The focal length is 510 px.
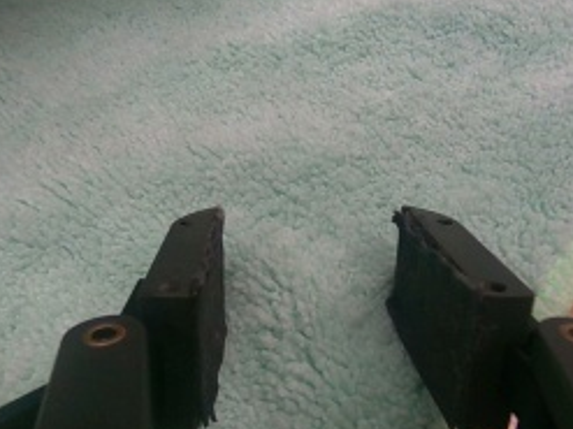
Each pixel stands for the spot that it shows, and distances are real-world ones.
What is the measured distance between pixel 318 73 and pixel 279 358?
0.084m

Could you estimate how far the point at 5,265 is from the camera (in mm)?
107

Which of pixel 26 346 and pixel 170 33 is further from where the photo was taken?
pixel 170 33

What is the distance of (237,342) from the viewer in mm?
91

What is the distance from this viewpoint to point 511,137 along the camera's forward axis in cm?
11.6

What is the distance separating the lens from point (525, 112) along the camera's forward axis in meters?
0.121

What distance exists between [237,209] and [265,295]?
0.077 feet

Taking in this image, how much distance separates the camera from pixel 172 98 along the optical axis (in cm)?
14.0

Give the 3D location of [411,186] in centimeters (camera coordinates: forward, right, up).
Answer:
(11.0, 2.7, 0.6)

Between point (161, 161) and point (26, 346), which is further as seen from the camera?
point (161, 161)

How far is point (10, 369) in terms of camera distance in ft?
0.301

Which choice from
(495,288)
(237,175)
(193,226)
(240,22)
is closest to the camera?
(495,288)

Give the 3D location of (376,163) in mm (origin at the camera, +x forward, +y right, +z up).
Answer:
(116, 20, 12)

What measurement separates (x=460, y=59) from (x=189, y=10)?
88 mm

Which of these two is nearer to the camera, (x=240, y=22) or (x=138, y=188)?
(x=138, y=188)

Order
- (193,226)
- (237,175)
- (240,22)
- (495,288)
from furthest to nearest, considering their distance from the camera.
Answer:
(240,22) → (237,175) → (193,226) → (495,288)

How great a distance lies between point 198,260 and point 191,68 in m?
0.088

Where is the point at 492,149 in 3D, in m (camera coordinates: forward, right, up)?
(0.114, 0.046, 0.015)

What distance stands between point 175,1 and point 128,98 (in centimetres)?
4.7

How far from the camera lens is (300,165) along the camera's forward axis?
0.384 ft

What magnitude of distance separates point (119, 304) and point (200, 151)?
0.044 m

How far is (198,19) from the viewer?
0.164m

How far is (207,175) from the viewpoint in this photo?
0.119m
